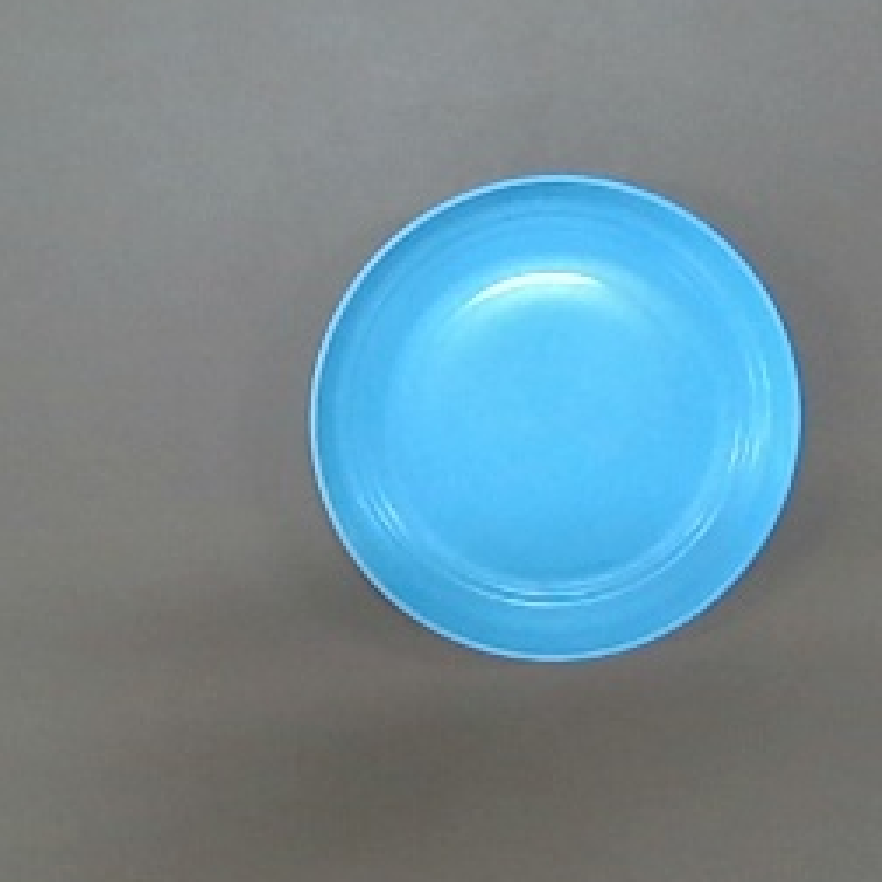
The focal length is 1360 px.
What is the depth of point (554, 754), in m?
0.590
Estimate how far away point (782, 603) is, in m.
0.583
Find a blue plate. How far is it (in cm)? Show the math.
Position in the image: (558, 418)
Opposite edges: (309, 418), (803, 418)
Apparent size = 803 - 309 = 494 px
Actual size ≈ 20.0 cm
Distance = focal length · actual size / apparent size = 1360 · 20.0 / 494 = 55.1 cm
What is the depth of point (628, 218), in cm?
54.6
